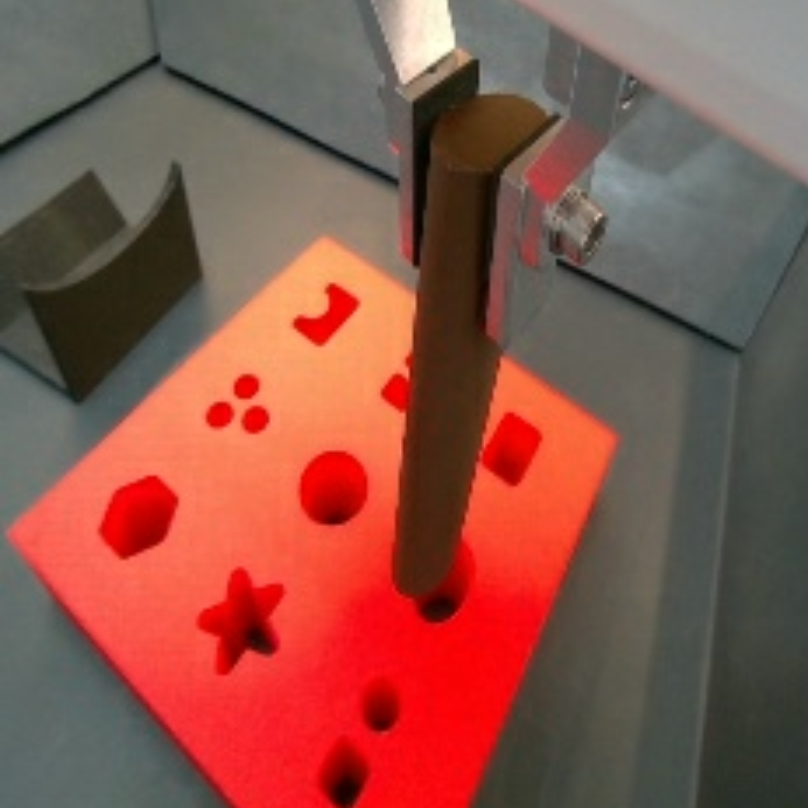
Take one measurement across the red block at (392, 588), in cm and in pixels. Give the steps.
Real size: about 22.4 cm
Edge pixels: (183, 369), (507, 708)
Apparent size = sqrt((507 - 183)^2 + (708 - 369)^2) = 469 px
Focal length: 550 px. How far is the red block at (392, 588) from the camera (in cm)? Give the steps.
Distance = focal length * real size / apparent size = 550 * 22.4 / 469 = 26.3 cm
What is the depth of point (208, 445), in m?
0.294
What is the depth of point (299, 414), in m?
0.310
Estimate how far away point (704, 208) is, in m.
0.452
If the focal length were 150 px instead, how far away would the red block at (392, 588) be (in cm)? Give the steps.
Distance = focal length * real size / apparent size = 150 * 22.4 / 469 = 7.2 cm
